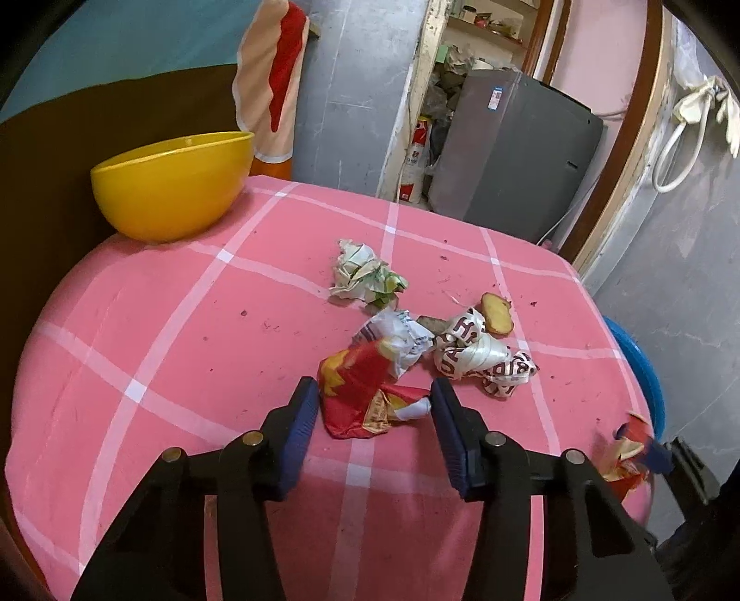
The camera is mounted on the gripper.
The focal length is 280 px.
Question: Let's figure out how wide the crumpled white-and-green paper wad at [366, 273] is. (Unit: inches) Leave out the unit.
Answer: 1.1

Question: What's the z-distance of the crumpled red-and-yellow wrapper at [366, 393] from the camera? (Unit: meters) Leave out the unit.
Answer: 0.107

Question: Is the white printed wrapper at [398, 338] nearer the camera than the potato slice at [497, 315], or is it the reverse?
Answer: white printed wrapper

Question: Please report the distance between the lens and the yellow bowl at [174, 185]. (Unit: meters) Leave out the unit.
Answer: 0.125

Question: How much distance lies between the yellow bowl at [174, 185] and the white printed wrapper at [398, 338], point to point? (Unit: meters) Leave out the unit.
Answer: 0.152

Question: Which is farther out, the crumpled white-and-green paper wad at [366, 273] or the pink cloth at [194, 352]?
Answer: crumpled white-and-green paper wad

